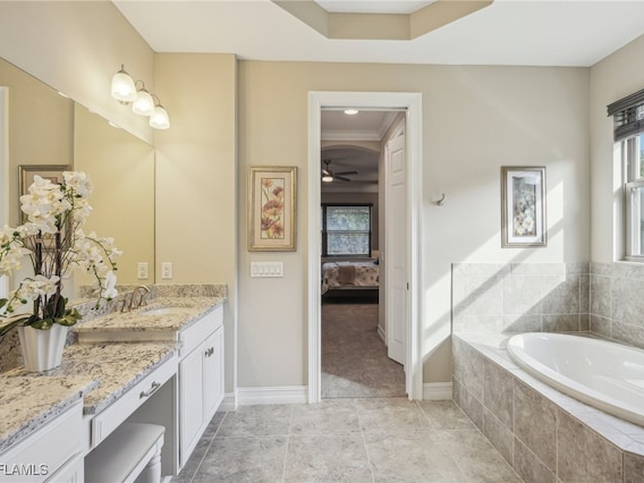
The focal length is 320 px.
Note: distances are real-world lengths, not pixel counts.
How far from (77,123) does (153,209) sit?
2.71 feet

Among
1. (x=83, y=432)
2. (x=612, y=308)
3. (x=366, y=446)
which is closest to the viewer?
(x=83, y=432)

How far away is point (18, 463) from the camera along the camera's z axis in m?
0.80

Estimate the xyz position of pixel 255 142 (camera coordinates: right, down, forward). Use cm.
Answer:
(-53, -80, 259)

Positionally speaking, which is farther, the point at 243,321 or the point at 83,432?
the point at 243,321

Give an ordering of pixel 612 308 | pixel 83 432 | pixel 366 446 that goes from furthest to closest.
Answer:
pixel 612 308, pixel 366 446, pixel 83 432

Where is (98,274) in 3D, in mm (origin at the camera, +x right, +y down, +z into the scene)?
(-1054, 158, 1534)

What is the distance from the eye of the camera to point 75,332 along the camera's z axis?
168cm

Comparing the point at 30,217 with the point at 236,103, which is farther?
the point at 236,103

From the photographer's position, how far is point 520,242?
260 cm

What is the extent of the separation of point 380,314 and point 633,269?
2605 millimetres

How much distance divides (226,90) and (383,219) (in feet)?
8.09

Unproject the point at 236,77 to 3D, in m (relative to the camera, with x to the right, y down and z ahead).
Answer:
(-0.68, -1.31, 2.55)

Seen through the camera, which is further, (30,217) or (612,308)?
(612,308)

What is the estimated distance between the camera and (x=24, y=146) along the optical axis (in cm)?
138

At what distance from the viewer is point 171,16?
83.4 inches

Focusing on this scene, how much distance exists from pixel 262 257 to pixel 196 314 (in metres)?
0.73

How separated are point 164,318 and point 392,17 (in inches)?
101

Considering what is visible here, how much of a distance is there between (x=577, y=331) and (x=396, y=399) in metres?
1.63

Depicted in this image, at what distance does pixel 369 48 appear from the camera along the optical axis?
2387 millimetres

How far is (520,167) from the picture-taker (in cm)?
260

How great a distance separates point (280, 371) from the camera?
8.48 feet

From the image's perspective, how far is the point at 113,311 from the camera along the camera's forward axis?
80.0 inches
